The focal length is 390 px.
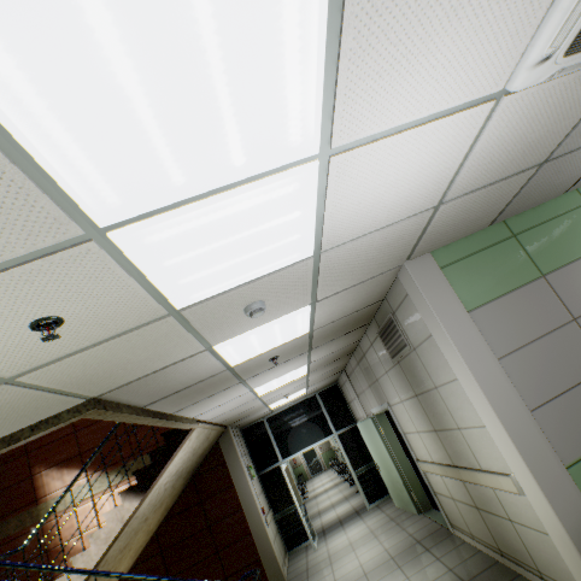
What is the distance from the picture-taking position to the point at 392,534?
284 inches

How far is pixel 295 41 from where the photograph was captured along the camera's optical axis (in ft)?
3.88

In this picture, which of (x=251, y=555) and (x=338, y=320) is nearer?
(x=338, y=320)

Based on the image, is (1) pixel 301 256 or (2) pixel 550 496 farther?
(2) pixel 550 496

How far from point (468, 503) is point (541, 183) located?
394 centimetres

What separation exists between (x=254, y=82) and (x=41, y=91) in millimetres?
582

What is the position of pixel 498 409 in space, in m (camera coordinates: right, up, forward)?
(1.79, -1.02, 3.15)

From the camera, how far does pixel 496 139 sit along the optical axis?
223cm

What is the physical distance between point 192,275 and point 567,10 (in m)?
2.10

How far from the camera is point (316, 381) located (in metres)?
8.97

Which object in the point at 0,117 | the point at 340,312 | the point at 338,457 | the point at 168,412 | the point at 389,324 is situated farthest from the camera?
the point at 338,457

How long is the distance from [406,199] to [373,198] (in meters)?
0.34

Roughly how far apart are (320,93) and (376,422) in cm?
771

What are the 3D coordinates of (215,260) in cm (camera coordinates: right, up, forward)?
(-40, 16, 217)

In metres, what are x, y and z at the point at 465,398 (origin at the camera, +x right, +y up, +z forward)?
(1.72, -1.05, 3.61)

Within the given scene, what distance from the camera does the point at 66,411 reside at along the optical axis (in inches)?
131

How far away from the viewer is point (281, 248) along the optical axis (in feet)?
7.74

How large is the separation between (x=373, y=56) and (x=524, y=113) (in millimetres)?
1322

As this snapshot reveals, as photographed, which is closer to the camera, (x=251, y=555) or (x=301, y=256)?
(x=301, y=256)

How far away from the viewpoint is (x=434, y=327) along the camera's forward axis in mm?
3586

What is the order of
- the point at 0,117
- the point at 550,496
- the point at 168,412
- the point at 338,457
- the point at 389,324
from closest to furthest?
the point at 0,117 < the point at 550,496 < the point at 389,324 < the point at 168,412 < the point at 338,457

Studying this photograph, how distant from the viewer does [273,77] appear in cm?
127

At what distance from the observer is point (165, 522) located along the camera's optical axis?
27.3 ft
